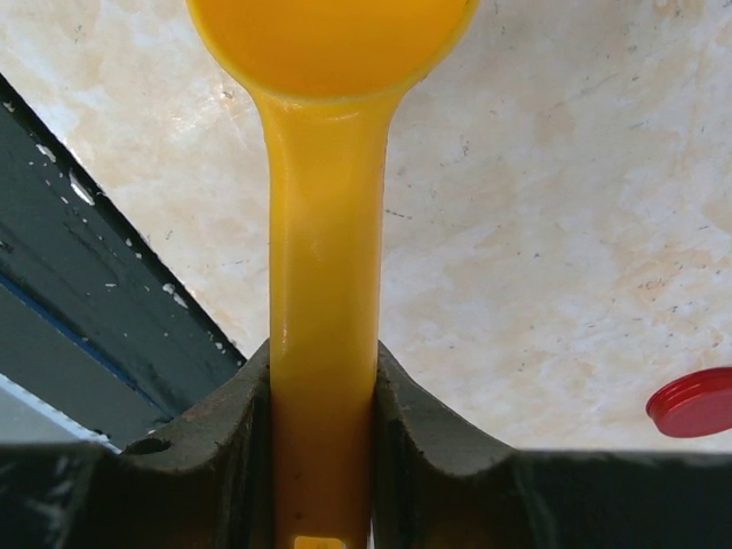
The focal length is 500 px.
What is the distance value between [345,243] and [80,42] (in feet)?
0.398

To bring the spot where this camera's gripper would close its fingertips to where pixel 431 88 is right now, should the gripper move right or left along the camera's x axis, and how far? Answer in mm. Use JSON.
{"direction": "right", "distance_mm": 34}

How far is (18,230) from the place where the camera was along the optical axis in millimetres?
193

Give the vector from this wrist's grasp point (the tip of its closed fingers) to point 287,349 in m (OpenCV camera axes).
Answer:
(-0.003, -0.007, -0.053)

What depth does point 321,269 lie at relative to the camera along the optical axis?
93 mm

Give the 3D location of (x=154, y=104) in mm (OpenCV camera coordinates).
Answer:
(-72, -58, 164)

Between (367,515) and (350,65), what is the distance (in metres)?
0.089

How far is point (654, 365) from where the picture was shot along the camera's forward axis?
11.82 inches

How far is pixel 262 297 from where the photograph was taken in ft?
0.768

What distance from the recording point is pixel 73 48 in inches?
5.88

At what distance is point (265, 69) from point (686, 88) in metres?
0.163

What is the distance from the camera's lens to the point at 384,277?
231 mm

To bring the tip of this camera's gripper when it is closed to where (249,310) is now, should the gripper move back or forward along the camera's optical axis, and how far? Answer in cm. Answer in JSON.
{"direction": "forward", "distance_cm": 9.1}

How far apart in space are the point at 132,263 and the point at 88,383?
0.315ft

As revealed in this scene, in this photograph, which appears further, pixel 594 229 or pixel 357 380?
pixel 594 229

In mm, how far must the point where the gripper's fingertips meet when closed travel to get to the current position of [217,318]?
112

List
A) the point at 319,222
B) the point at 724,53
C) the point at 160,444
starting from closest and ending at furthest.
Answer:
the point at 160,444 < the point at 319,222 < the point at 724,53

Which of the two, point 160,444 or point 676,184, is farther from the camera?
point 676,184

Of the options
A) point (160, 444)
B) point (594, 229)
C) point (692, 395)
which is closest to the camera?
point (160, 444)

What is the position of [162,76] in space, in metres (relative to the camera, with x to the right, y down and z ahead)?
(-0.067, -0.065, 0.158)

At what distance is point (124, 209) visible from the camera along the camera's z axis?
19.3cm

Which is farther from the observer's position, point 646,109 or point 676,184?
point 676,184

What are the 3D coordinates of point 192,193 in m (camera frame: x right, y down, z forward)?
(-0.068, -0.032, 0.190)

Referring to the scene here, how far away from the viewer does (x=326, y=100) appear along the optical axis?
3.28 inches

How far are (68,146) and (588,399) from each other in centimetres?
31.7

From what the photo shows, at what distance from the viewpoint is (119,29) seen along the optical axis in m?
0.147

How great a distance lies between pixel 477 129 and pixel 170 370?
198 millimetres
